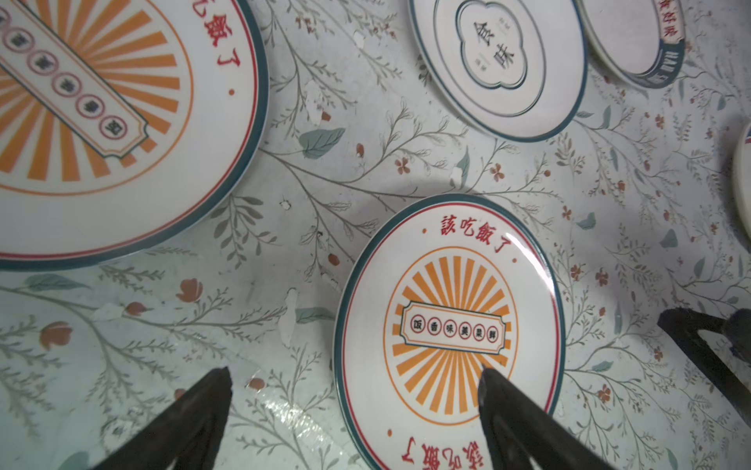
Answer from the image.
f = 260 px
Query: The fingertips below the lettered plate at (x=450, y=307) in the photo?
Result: Yes.
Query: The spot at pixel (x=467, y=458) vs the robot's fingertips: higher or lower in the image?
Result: Lower.
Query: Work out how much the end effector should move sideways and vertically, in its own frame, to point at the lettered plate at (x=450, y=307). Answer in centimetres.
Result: 6.4cm right, 3.8cm down.
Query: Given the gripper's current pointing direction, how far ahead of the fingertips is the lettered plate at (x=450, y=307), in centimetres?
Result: 7.8cm.
